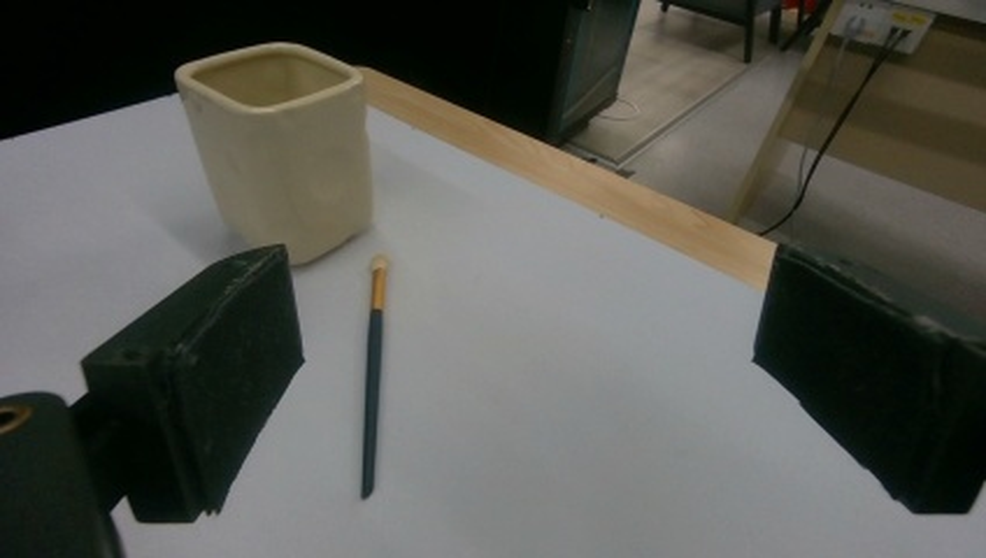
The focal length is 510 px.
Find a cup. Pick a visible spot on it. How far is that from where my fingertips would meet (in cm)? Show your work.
Where the fingertips would meet: at (532, 308), depth ≈ 11.2 cm
Cup: at (296, 170), depth ≈ 27.6 cm
Ahead = object depth - fingertip depth = 27.6 - 11.2 = 16.4 cm
Right of the fingertips ≈ -11.6 cm
Down from the fingertips ≈ -6.5 cm
Total distance = √(ahead² + right² + down²) = √(16.4² + (-11.6)² + (-6.5)²) = 21.1 cm
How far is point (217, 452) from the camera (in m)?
0.066
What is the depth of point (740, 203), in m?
1.592
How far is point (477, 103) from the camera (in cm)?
147.7
